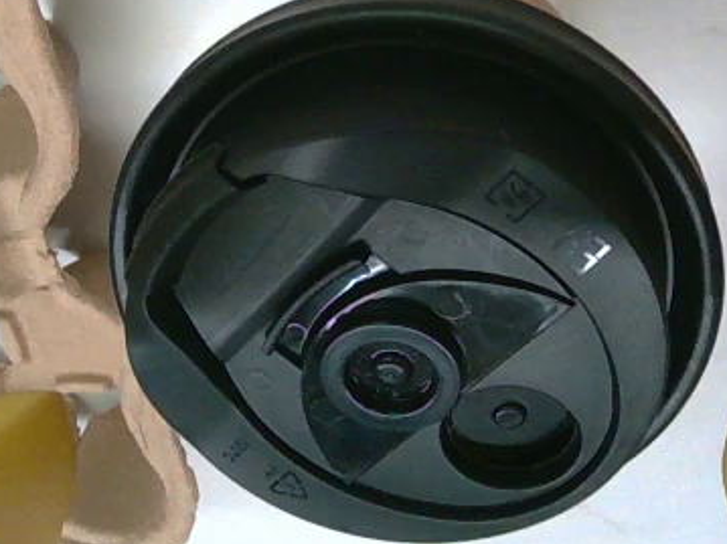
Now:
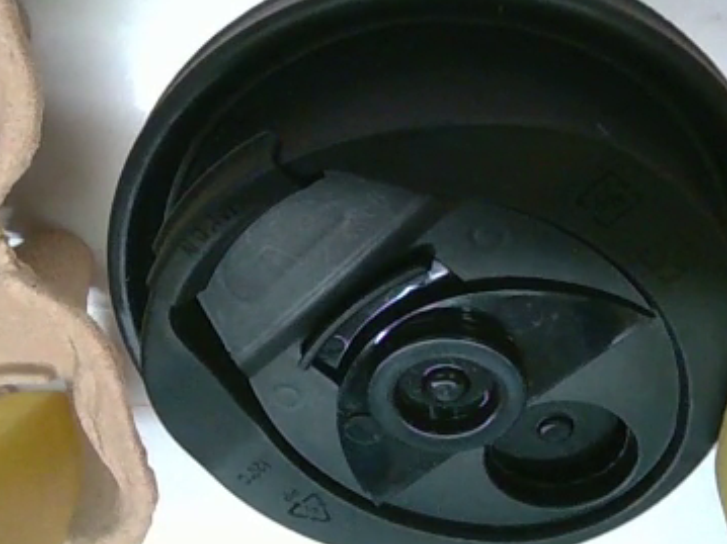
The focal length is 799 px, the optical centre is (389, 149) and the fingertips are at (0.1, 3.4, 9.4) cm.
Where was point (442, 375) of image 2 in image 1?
[387, 359]
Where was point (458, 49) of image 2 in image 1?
[384, 68]
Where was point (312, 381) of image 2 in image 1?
[278, 365]
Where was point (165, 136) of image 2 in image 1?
[147, 150]
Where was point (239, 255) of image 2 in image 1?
[203, 252]
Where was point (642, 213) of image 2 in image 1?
[548, 209]
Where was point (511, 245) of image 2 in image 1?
[437, 240]
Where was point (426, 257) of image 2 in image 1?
[363, 252]
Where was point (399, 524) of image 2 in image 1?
[370, 502]
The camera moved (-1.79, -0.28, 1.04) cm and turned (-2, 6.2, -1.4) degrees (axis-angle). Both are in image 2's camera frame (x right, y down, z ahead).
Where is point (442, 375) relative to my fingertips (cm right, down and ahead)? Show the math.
Same point in image 1: (387, 359)
Lens distortion: small
Corrected for the turn = (387, 359) rotated by (2, -6.2, 1.4) degrees = (296, 330)
Disparity in x = 296 - 442 = -146 px
Pixels from centre = 296 - 389 = -93 px
Depth = (focal length · move right - pixels from centre · move ahead) / disparity = (799 · (-1.79) - (-93) · 1.04) / (-146) = (-1430.21 - (-96.72)) / (-146) = -1333.49 / (-146) = 9.1 cm
Right of the camera = (x - centre x) · depth / focal length = (442 - 389) · 9.1 / 799 = 0.6 cm
Down from the camera = (y - centre y) · depth / focal length = (375 - 149) · 9.1 / 799 = 2.6 cm
From the fingertips = (right, down, depth) - fingertips = (0.6, 2.6, 9.1) - (0.1, 3.4, 9.4) = (0.5, -0.8, -0.3) cm
Would closing now pinch that exact spot? yes
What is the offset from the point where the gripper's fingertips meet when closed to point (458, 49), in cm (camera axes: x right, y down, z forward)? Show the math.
Same point in image 1: (384, 68)
Lens distortion: small
Corrected for the turn = (384, 68) rotated by (2, -6.2, 1.4) degrees = (299, 38)
Disparity in x = 299 - 458 = -159 px
Pixels from centre = 299 - 389 = -90 px
Depth = (focal length · move right - pixels from centre · move ahead) / disparity = (799 · (-1.79) - (-90) · 1.04) / (-159) = (-1430.21 - (-93.6)) / (-159) = -1336.61 / (-159) = 8.4 cm
Right of the camera = (x - centre x) · depth / focal length = (458 - 389) · 8.4 / 799 = 0.7 cm
Down from the camera = (y - centre y) · depth / focal length = (49 - 149) · 8.4 / 799 = -1.1 cm
From the fingertips = (right, down, depth) - fingertips = (0.7, -1.1, 8.4) - (0.1, 3.4, 9.4) = (0.6, -4.5, -1.0) cm
Would closing now pinch that exact spot? no
